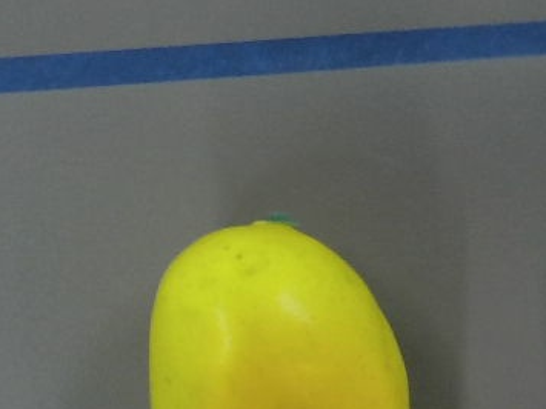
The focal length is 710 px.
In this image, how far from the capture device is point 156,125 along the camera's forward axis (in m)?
0.202

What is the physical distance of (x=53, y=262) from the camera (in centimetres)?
19.9

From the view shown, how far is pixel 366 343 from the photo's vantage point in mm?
164

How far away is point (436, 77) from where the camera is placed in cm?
21.1

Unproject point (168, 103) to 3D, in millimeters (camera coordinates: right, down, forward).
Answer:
(-30, -29, 202)

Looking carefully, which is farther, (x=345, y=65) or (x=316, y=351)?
(x=345, y=65)

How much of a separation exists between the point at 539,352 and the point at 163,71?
136 mm

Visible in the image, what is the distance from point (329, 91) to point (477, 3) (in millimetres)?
50

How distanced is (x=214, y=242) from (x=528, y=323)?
0.103m

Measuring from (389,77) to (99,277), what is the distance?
0.101m

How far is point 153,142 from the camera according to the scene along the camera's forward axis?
202mm

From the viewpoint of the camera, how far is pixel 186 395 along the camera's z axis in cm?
15.8

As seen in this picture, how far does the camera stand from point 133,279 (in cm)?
20.1

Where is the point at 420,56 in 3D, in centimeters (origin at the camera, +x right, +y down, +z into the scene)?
(4.2, -4.3, 21.0)

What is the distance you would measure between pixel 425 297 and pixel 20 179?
121 mm

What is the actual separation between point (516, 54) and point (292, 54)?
6.5cm

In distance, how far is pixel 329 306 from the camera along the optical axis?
0.530 feet

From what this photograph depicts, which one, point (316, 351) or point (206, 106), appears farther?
point (206, 106)

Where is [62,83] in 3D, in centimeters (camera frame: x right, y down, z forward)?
(-6.0, -3.4, 19.9)

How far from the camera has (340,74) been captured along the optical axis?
20.8cm
